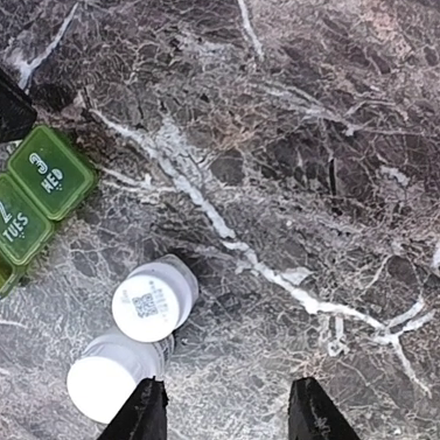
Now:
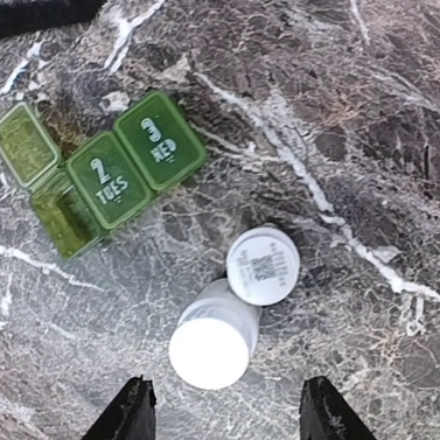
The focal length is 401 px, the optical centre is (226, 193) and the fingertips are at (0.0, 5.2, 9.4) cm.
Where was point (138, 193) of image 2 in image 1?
[38, 225]
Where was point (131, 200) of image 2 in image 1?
[33, 233]
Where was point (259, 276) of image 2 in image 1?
[142, 313]
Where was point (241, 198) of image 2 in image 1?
[141, 231]
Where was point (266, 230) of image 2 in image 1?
[155, 265]
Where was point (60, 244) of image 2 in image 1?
out of view
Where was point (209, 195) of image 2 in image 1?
[111, 230]
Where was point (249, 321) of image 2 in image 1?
[146, 357]
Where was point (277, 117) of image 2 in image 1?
[170, 146]
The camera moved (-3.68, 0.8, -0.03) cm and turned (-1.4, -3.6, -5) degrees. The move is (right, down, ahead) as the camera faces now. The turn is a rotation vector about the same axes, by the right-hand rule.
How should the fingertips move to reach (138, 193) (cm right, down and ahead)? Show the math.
In image 1: (38, 225)
Lens distortion: too large to triangulate
Depth by eye ≈ 17.2 cm
Right of the camera = (x − centre x) × depth / focal length = (138 − 226) × 17.2 / 401 = -3.8 cm
Down from the camera = (y − centre y) × depth / focal length = (193 − 193) × 17.2 / 401 = 0.0 cm
Offset = (right, down, depth) − fingertips = (-3.8, 0.0, 17.2) − (0.0, 5.2, 9.4) = (-3.8, -5.2, 7.8) cm
Would closing now pinch that exact spot? no
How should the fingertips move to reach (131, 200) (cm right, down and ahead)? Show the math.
In image 1: (33, 233)
Lens distortion: too large to triangulate
Depth by eye ≈ 17.3 cm
Right of the camera = (x − centre x) × depth / focal length = (131 − 226) × 17.3 / 401 = -4.1 cm
Down from the camera = (y − centre y) × depth / focal length = (200 − 193) × 17.3 / 401 = 0.3 cm
Offset = (right, down, depth) − fingertips = (-4.1, 0.3, 17.3) − (0.0, 5.2, 9.4) = (-4.1, -4.9, 7.9) cm
Would closing now pinch that exact spot? no
